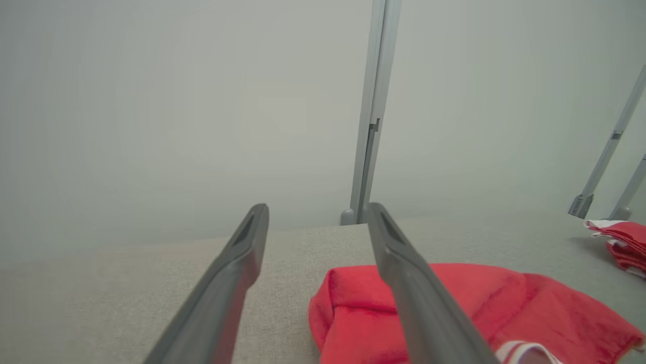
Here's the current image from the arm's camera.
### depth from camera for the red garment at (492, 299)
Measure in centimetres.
The camera is 20.4 cm from the red garment at (492, 299).

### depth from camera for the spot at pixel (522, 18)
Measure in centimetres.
The camera is 62.1 cm from the spot at pixel (522, 18).

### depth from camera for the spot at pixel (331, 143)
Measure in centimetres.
The camera is 64.2 cm from the spot at pixel (331, 143).

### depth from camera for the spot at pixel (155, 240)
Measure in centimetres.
The camera is 62.6 cm from the spot at pixel (155, 240).

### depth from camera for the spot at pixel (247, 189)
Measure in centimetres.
The camera is 63.6 cm from the spot at pixel (247, 189).

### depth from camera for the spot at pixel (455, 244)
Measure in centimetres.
The camera is 38.0 cm from the spot at pixel (455, 244).

